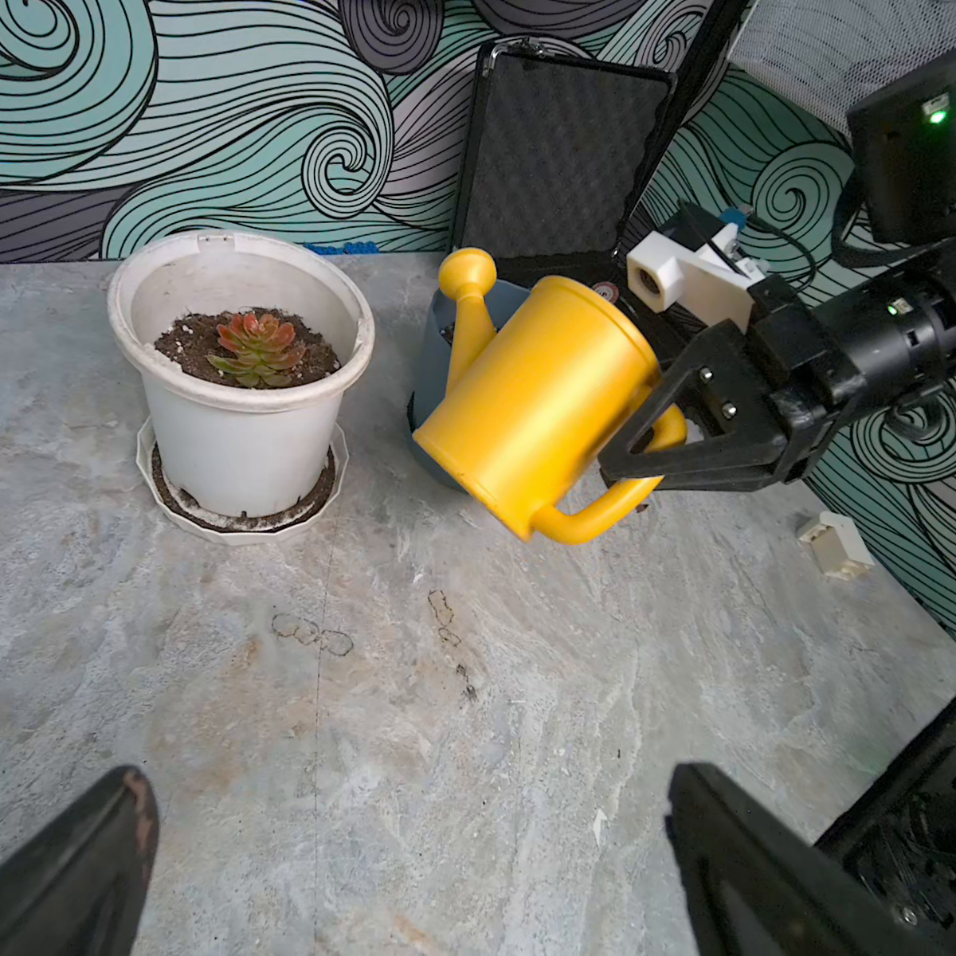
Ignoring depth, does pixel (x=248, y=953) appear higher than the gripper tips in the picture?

No.

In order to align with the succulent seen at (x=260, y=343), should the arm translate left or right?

Left, no doubt.

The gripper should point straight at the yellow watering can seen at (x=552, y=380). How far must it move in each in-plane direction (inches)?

2.9 in to the right and 0.2 in up.

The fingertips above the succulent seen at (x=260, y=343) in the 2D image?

No.

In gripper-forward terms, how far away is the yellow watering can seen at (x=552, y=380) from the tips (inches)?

The yellow watering can seen at (x=552, y=380): 8.5 in.

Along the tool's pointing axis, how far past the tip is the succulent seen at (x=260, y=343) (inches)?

Approximately 12.3 in.

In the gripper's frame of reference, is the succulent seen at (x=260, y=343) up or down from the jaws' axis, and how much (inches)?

0.1 in up relative to the gripper axis.

